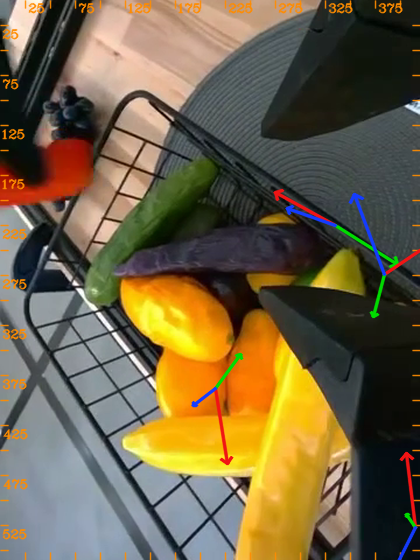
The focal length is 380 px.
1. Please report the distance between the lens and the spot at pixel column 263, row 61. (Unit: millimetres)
332 millimeters.
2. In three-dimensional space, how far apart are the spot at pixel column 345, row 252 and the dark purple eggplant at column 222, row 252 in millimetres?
90 millimeters.
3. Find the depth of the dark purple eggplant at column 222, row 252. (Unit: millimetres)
263 millimeters.
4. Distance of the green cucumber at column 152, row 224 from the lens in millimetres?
308 millimeters.
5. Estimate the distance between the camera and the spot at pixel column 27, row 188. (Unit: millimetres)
180 millimeters.
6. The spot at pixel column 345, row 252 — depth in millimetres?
199 millimeters.
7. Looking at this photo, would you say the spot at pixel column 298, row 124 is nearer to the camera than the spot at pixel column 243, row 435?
Yep.
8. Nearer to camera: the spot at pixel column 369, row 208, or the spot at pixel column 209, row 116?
The spot at pixel column 369, row 208.
